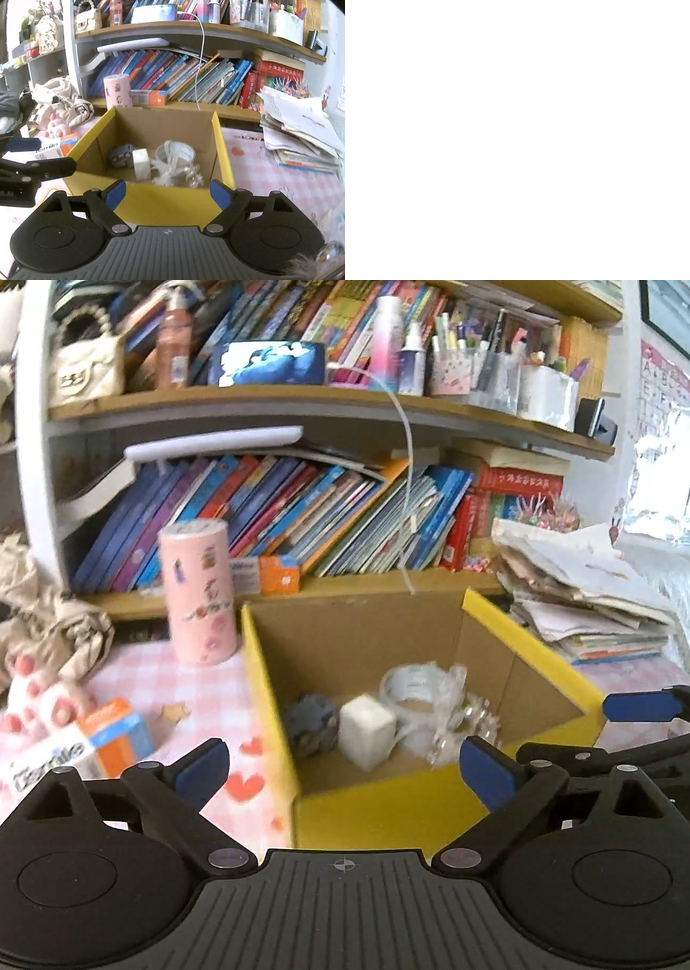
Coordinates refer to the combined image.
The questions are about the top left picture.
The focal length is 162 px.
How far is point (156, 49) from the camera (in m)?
0.49
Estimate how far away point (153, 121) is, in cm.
36.6
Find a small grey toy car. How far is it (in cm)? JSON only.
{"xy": [121, 156], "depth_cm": 32.9}
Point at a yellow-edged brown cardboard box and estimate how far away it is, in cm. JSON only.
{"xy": [218, 133], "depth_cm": 27.5}
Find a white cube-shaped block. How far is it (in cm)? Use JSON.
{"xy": [141, 164], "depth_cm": 30.4}
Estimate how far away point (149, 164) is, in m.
0.31
